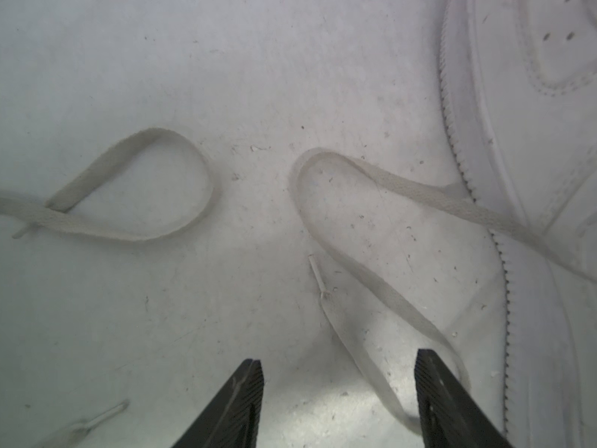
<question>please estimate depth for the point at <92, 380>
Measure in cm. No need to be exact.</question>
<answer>about 12 cm</answer>
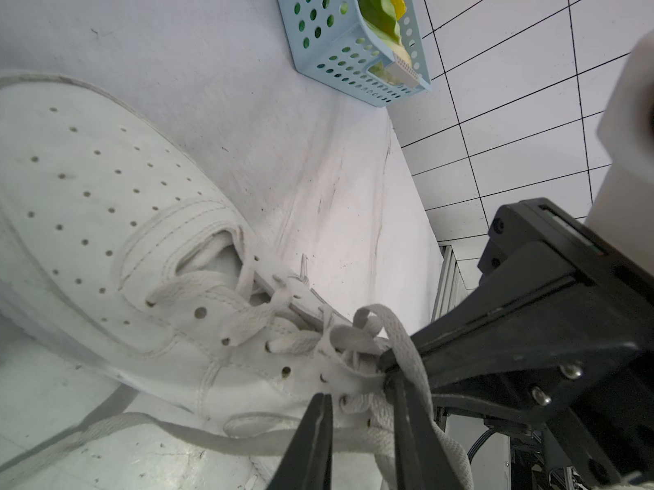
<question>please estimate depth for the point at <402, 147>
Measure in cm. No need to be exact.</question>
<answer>about 53 cm</answer>
